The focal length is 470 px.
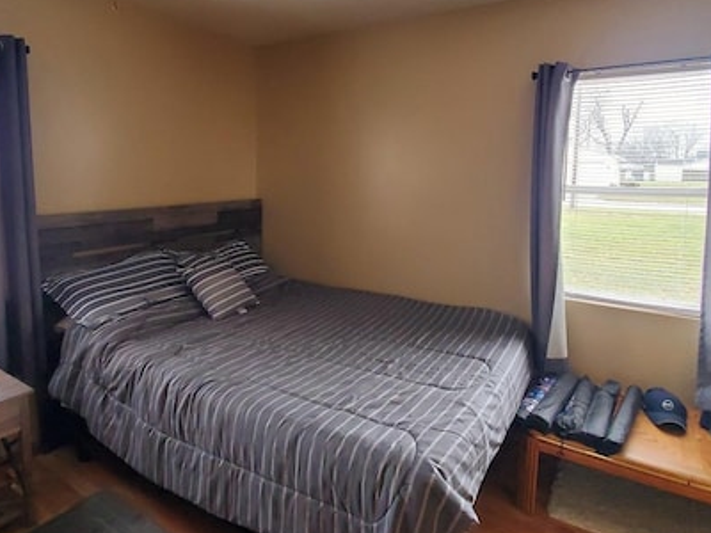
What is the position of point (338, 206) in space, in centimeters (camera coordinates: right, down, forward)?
(-12, -44, 326)

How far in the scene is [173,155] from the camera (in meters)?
2.94

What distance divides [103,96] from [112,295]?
3.68 ft

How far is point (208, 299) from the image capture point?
8.65ft

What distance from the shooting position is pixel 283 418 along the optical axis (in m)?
1.67

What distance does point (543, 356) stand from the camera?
2.54 meters

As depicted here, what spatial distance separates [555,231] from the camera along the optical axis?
244 cm

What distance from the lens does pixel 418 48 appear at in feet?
9.05

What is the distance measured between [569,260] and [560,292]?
0.74 ft

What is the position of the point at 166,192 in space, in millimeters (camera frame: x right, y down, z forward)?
(-1226, -493, 2947)

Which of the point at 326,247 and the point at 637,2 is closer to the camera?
the point at 637,2

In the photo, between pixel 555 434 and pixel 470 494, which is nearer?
pixel 470 494

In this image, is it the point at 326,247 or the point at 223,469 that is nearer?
the point at 223,469

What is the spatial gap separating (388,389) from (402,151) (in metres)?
1.61

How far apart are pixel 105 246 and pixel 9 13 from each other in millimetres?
1242

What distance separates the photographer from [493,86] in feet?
8.46

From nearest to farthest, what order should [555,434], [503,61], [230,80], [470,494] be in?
[470,494] → [555,434] → [503,61] → [230,80]

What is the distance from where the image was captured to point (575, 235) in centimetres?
254

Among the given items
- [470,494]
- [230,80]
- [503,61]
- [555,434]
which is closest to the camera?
[470,494]

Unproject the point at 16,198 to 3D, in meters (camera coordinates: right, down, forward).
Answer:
(-1.57, -0.33, 2.10)

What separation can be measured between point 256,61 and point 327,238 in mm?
1490

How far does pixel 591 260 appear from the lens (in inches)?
99.4

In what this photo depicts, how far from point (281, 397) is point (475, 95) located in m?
1.96
